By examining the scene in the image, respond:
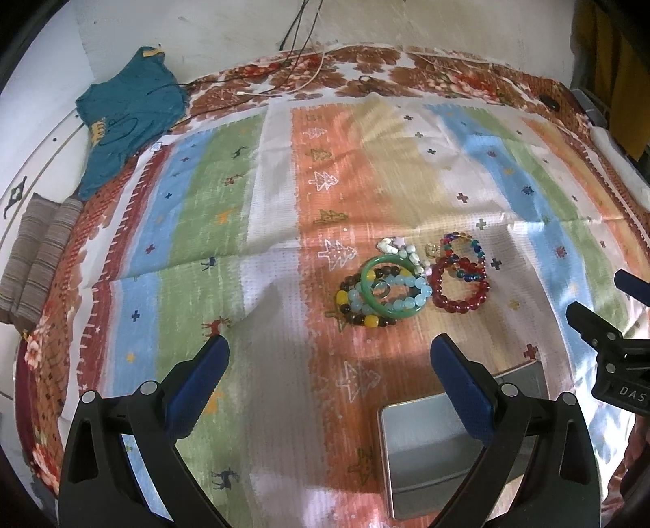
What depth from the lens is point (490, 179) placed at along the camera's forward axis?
0.33 meters

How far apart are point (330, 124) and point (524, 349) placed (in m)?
0.47

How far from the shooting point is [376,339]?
230 millimetres

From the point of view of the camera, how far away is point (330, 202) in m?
0.32

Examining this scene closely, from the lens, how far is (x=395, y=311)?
0.23 meters

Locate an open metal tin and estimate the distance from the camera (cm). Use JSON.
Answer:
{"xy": [431, 446], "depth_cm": 16.7}

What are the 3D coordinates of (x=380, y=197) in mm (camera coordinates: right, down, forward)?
(68, -95, 319)

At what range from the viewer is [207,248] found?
292 millimetres

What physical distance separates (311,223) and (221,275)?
0.13 meters

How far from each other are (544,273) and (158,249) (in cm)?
54.2

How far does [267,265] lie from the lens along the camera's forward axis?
0.27 meters

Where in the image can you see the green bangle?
(390, 288)

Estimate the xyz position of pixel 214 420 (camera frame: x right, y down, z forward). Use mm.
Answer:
(-109, 145, 187)

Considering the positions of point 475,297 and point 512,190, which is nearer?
point 475,297

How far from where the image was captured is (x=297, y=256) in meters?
0.27

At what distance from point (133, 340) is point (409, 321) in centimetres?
33.0

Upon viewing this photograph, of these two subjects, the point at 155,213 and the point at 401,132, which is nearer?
the point at 155,213

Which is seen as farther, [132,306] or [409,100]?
[409,100]

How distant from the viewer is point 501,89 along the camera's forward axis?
1.713 feet

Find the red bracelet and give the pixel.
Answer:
(460, 288)
